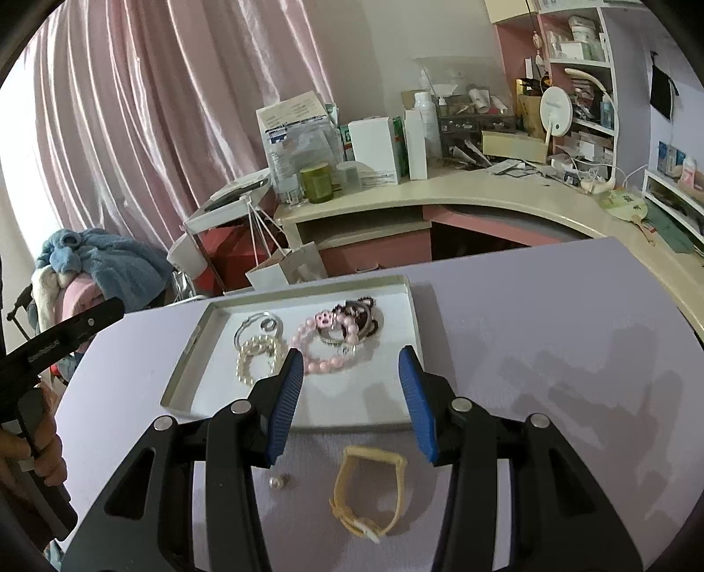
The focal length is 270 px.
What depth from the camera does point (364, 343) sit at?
0.967ft

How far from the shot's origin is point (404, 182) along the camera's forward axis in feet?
2.278

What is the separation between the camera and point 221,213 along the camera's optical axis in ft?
1.975

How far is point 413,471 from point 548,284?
28.2 centimetres

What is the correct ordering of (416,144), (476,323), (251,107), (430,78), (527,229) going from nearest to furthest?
(476,323), (527,229), (416,144), (430,78), (251,107)

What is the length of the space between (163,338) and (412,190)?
63.8 cm

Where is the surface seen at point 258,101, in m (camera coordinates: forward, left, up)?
(0.774, 0.335, 0.667)

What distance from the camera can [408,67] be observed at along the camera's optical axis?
2.380ft

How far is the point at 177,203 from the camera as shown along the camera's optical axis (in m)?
0.880

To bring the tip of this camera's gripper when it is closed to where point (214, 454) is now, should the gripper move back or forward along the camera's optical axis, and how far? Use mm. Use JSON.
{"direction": "back", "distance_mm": 74}

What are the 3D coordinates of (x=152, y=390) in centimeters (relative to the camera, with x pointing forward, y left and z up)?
(29.5, 29.1, -15.2)

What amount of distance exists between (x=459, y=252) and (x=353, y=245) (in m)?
0.437

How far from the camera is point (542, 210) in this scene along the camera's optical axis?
18.23 inches

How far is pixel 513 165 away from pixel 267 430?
2.822ft

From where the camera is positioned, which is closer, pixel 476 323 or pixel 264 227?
pixel 476 323

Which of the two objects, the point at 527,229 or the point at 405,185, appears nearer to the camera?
the point at 527,229

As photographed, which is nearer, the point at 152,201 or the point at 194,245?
the point at 194,245

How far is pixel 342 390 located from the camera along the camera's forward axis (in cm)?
25.6

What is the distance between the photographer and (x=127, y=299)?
77.4cm

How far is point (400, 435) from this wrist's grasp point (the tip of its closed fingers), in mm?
127

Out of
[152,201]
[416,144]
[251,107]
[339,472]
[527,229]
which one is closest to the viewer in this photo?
[339,472]

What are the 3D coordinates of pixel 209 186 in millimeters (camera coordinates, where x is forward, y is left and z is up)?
(919, 562, 396)

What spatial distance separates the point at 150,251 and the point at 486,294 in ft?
4.215

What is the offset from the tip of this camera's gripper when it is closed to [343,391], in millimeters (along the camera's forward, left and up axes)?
(124, 9, -67)

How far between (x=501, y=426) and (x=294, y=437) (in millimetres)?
208

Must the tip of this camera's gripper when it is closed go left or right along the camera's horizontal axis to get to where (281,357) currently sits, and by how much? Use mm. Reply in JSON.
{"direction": "left", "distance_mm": 82}

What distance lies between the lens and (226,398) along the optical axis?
0.270 m
